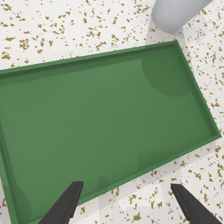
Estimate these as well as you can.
How far does the point at [201, 72] sit from the tray at pixel [91, 123]?
A) 437 mm
B) 47 mm
C) 208 mm
D) 99 mm
C) 208 mm
Where along the depth axis is the tray at pixel [91, 123], counting from the camera?
A) 411 mm
B) 819 mm
C) 1630 mm
D) 206 mm
D) 206 mm
Depth reading at the point at [213, 79]?
A) 133 mm
B) 279 mm
C) 588 mm
D) 63 mm
B) 279 mm
How far is the point at [213, 79] located from the point at [78, 180]?
A) 268 mm
B) 1558 mm
C) 482 mm
D) 866 mm
A) 268 mm
For the point at [194, 4] and the point at [191, 48], which is farther from the camera?
A) the point at [191, 48]
B) the point at [194, 4]
A) the point at [191, 48]
